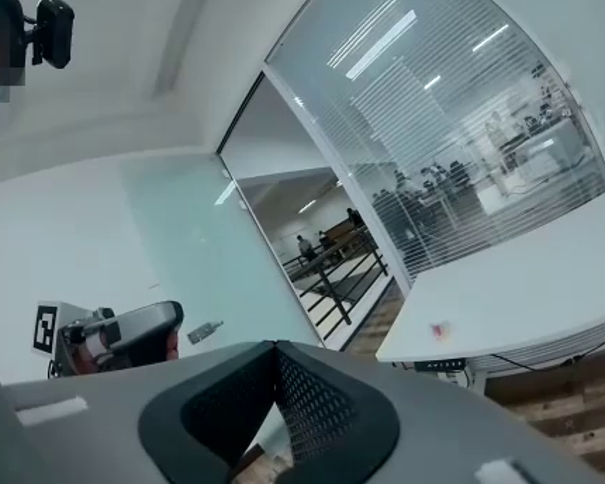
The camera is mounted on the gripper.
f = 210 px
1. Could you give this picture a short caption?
Tilted gripper view of a bright office
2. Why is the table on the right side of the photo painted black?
The table on the right is actually white, not black.
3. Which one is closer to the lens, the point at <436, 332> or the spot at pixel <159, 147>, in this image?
point at <436, 332>
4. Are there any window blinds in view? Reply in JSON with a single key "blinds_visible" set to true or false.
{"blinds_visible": true}
